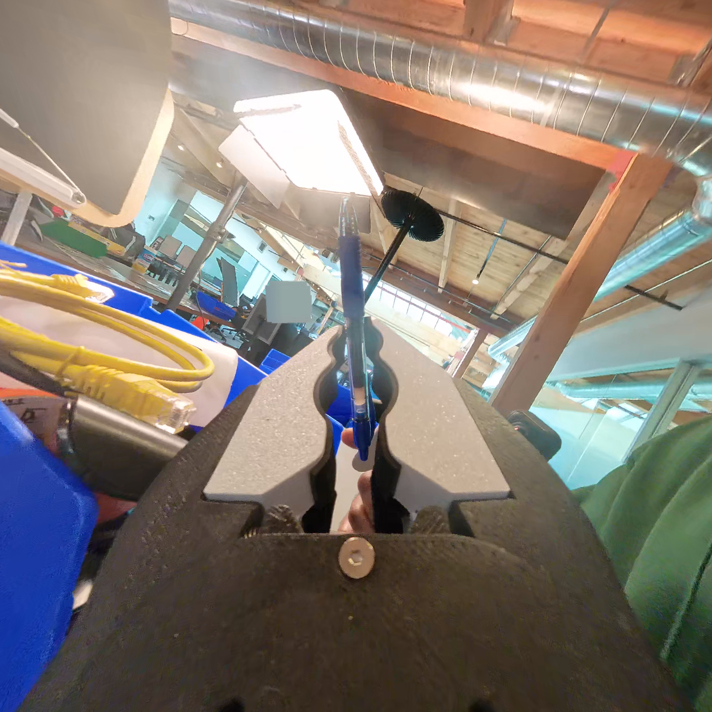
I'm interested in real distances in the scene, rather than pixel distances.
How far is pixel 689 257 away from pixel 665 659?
161.27 inches

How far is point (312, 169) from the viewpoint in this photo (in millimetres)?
646

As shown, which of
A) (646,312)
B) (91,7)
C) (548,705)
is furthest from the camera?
(646,312)

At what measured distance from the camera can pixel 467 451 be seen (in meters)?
0.07

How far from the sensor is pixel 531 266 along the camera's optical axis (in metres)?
3.86

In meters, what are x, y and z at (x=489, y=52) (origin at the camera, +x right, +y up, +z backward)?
(0.690, 1.574, -1.547)

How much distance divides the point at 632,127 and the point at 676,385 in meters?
2.17

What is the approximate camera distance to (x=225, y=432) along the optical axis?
0.08 m

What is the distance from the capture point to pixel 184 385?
0.490ft

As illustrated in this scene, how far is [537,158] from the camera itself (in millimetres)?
2028

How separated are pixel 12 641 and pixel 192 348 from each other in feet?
0.51

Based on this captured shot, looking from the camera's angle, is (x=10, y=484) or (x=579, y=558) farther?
(x=10, y=484)

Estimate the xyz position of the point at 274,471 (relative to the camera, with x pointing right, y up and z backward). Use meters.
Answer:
(-0.019, -0.027, -0.068)

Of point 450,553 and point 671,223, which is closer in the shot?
point 450,553

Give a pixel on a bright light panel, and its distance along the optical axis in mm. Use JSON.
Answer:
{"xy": [308, 142], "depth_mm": 563}

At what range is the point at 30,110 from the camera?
12.15 inches

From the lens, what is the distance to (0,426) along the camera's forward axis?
7.8cm

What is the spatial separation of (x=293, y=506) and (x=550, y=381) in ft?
19.36

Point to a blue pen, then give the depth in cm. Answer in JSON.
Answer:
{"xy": [352, 304], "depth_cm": 14.2}
